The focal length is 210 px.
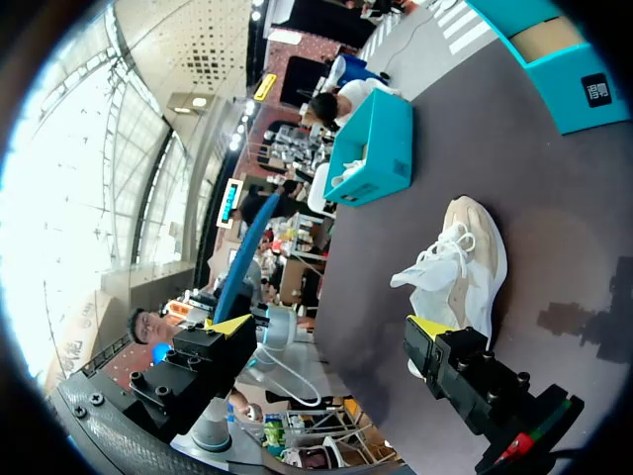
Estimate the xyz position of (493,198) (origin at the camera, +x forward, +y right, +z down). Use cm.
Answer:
(26.7, 27.4, -7.6)

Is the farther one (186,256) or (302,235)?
(186,256)

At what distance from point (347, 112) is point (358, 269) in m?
1.112

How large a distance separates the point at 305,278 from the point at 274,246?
768 mm

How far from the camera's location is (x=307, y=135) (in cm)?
409.0

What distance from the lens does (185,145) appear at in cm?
460.3

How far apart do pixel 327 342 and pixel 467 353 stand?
848 mm

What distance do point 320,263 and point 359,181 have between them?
244.5 cm

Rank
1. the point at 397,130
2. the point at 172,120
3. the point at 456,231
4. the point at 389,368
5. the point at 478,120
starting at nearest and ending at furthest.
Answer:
the point at 456,231 < the point at 478,120 < the point at 389,368 < the point at 397,130 < the point at 172,120

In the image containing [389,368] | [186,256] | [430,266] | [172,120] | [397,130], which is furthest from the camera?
[186,256]

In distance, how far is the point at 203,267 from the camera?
593.2 cm

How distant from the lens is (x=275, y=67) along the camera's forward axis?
13.832ft

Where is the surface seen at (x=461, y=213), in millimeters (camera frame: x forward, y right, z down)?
(274, 202, -46)

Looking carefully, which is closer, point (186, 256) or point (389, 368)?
point (389, 368)

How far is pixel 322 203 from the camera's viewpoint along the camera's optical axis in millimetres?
1758

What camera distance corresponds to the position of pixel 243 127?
5.513 metres

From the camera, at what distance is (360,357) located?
0.553 meters

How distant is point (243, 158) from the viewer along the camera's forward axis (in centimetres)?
587.9

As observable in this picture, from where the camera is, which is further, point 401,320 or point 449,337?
point 401,320

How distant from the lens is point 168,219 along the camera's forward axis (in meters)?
4.758

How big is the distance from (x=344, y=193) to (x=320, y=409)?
2.326m

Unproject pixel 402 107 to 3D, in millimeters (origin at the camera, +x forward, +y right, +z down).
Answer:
(515, 220, -418)

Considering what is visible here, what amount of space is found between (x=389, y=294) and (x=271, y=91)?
260.73 inches
